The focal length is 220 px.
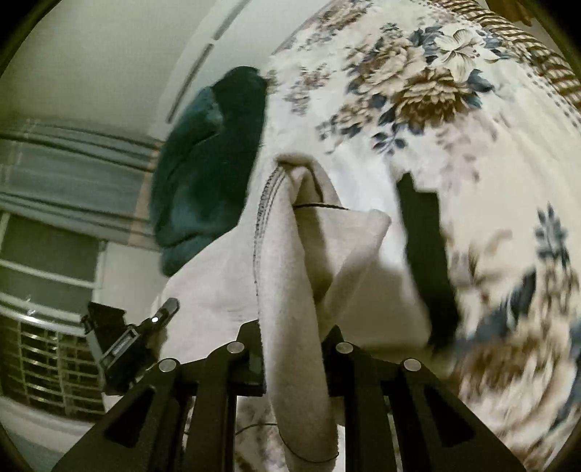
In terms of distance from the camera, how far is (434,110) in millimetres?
200

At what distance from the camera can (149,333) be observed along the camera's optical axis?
0.842ft

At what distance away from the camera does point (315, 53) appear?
47.7 cm

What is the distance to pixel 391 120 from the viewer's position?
25.5 centimetres

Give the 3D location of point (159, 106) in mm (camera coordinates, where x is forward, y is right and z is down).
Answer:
(1157, -917, -970)

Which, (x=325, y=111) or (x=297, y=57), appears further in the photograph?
(x=297, y=57)

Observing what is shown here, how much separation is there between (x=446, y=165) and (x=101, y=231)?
1693 mm

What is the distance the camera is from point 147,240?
1295 mm

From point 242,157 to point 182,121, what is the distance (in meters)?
0.359

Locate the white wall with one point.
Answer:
(91,55)

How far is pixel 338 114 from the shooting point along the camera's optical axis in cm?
34.9

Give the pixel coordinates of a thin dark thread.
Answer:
(320, 205)

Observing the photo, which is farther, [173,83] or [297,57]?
[173,83]

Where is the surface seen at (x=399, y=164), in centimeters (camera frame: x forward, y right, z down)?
(23.9, 13.3, -9.9)

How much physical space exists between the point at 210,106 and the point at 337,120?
24.24 inches

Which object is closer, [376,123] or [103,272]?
[376,123]

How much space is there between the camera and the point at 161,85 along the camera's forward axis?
101.5 cm

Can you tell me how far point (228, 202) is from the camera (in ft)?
1.978

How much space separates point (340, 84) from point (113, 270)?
1.604m
